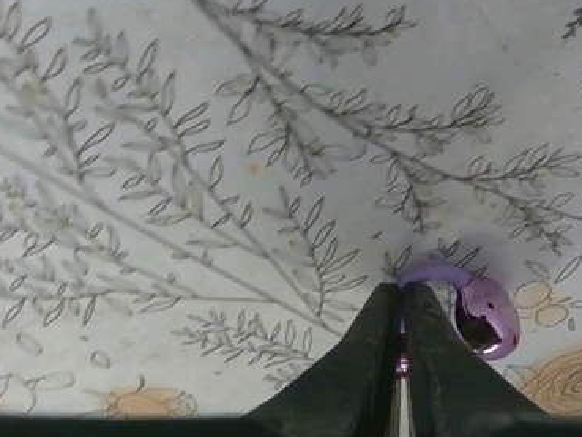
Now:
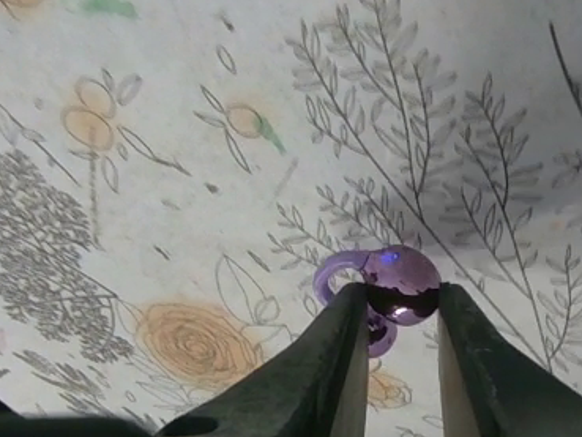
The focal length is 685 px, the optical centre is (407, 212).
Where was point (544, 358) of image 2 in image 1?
[313, 316]
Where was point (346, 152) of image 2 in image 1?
out of view
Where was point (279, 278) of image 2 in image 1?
out of view
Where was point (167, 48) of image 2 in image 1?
out of view
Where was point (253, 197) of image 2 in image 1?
out of view
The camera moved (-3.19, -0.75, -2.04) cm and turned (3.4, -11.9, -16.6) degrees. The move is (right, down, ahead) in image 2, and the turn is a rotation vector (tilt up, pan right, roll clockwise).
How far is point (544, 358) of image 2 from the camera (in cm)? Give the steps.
Same point in image 1: (313, 316)
Lens distortion: small
With the camera's turn undone = (313, 316) rotated by (-3.4, 11.9, 16.6) degrees = (422, 345)
Disparity in x = 422 - 544 = -122 px
Pixels from centre = 422 - 407 = 15 px
Depth = (focal length × move right - pixels from centre × move ahead) / disparity = (685 × (-3.19) - 15 × (-2.04)) / (-122) = (-2185.15 - (-30.6)) / (-122) = -2154.55 / (-122) = 17.7 cm
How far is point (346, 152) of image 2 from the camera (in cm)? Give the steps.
Same point in image 1: out of view, so can't triangulate
Depth ≈ 15.0 cm
